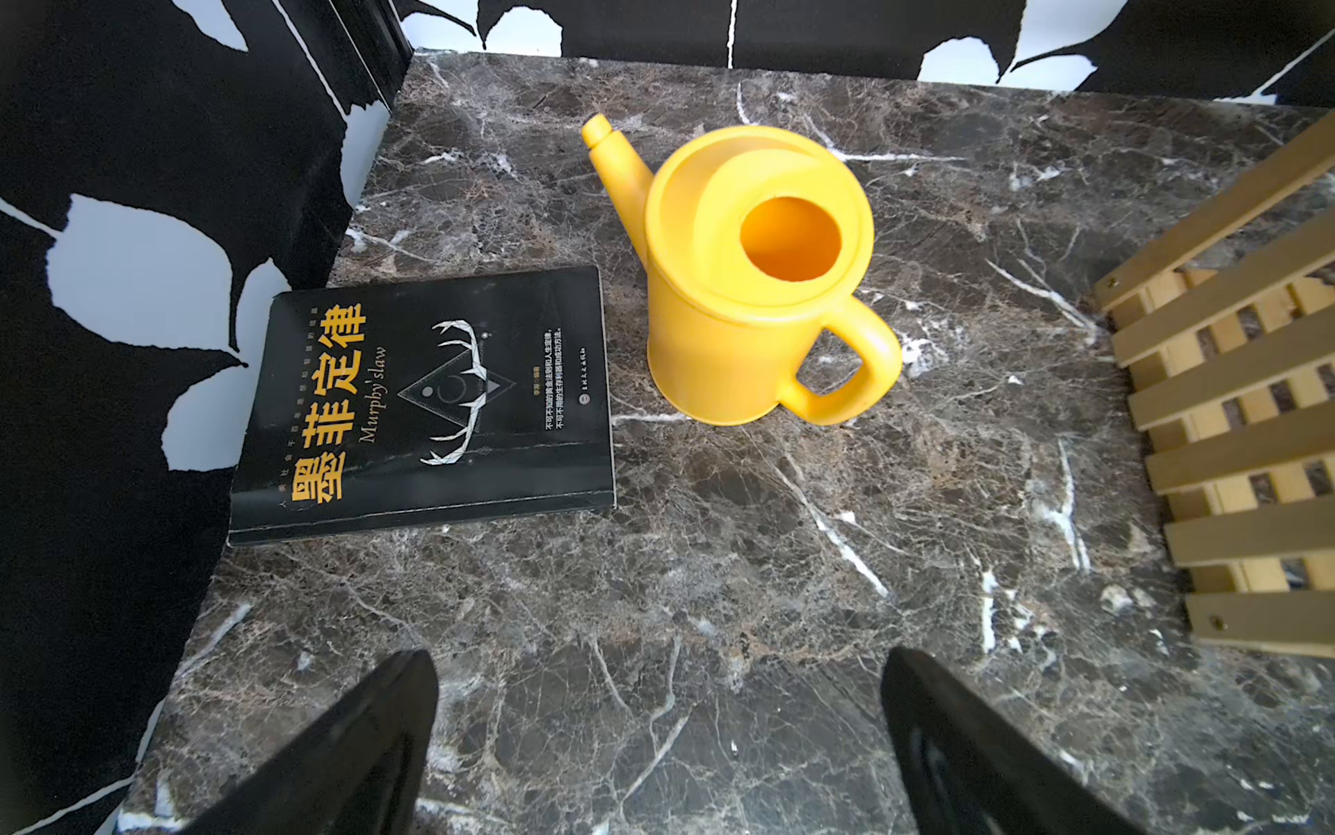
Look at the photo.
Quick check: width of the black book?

approximately 146 mm

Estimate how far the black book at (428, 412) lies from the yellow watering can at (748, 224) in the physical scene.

approximately 201 mm

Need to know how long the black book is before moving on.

approximately 207 mm

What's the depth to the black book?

approximately 272 mm

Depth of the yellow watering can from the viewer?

approximately 198 mm

